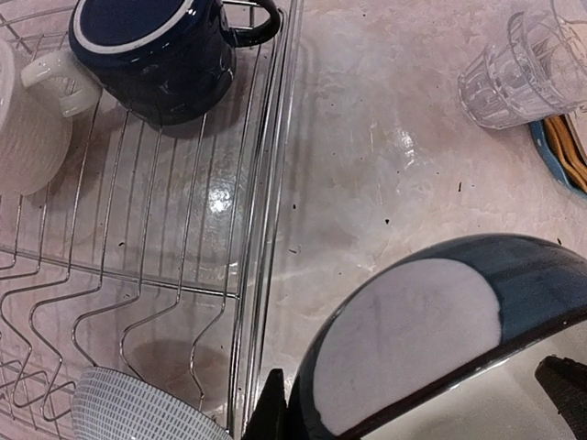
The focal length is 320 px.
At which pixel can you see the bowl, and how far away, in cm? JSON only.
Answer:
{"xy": [413, 339], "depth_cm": 5.4}

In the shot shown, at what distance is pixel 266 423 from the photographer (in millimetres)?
65

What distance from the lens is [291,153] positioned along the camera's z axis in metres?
0.238

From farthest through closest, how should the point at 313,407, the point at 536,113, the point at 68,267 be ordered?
the point at 68,267
the point at 536,113
the point at 313,407

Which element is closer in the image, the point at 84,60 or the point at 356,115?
the point at 84,60

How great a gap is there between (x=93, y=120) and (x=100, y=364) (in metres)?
0.206

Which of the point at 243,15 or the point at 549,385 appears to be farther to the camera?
the point at 243,15

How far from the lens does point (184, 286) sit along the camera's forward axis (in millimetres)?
230

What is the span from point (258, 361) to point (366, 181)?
0.162m

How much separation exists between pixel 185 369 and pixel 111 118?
0.211 m

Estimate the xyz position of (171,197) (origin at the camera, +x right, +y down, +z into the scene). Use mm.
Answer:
(-92, -17, 231)

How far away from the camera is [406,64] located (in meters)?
0.248

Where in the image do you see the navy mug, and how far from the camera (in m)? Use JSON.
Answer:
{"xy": [152, 49], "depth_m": 0.121}

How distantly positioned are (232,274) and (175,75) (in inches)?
5.65

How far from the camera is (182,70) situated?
14.6cm

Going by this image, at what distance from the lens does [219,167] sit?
23.4 centimetres

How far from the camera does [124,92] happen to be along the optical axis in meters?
0.150

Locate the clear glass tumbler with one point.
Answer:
(514, 63)

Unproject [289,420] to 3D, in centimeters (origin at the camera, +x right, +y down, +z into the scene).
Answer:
(-0.1, 5.0, 7.1)

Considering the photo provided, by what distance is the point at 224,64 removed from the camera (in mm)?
178
